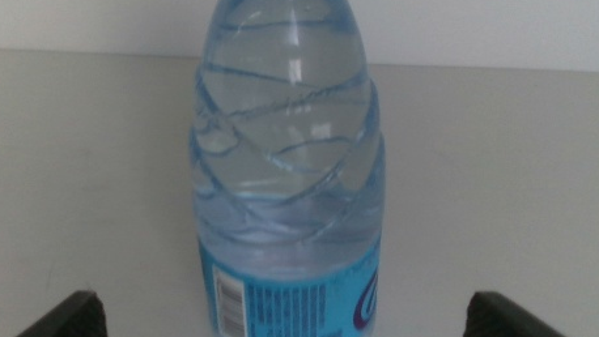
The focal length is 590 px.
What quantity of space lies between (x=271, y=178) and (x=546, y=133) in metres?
0.277

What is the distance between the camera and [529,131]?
0.399m

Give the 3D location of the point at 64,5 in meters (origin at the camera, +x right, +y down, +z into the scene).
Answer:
(-0.189, -0.131, 0.466)

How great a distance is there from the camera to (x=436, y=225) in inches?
12.59

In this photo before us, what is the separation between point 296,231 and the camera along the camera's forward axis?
7.32 inches

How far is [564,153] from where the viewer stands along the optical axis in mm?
379

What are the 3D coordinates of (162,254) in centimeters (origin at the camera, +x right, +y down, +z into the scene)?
(-7.0, 4.4, 30.0)

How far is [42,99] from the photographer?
1.424ft

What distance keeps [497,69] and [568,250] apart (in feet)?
0.678

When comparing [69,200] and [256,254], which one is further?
[69,200]

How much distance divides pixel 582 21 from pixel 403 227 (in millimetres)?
232

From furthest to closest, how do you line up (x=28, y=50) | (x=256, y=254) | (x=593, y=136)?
(x=28, y=50) > (x=593, y=136) > (x=256, y=254)

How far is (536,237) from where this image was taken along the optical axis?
314 mm

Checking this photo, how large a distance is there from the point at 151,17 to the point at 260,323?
1.091 feet

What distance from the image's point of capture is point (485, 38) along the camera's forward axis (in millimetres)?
451

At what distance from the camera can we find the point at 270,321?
20.1 cm

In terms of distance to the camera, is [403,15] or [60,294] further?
[403,15]
